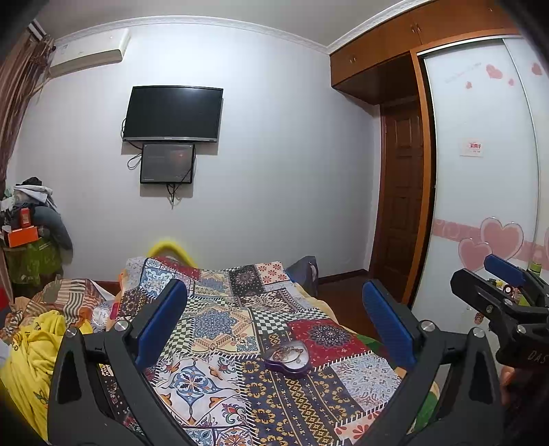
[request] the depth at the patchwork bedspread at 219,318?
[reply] Approx. 0.533 m
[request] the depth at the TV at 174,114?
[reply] Approx. 1.242 m
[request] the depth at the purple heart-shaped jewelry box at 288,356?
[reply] Approx. 0.393 m
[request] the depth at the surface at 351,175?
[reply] Approx. 2.019 m
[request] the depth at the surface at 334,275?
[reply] Approx. 2.157 m
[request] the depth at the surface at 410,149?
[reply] Approx. 1.659 m
